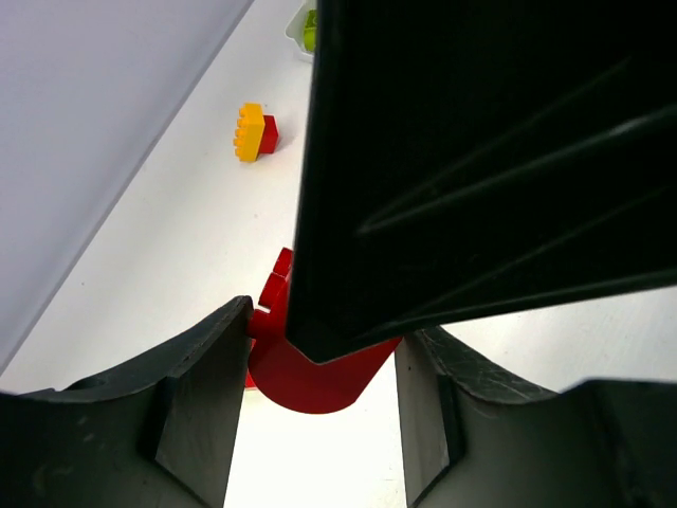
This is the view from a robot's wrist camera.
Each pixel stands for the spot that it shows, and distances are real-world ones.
Between the spot at pixel (122, 137) and the spot at pixel (312, 305), the distance is five hundred eighty-seven millimetres.
The photo places the spot at pixel (390, 369) at a depth of three hundred sixty-eight millimetres.
The estimated depth of the spot at pixel (122, 137) from the camera is five hundred fifty-nine millimetres.
From where the picture was taken, the spot at pixel (195, 124) is about five hundred fifty-six millimetres away.
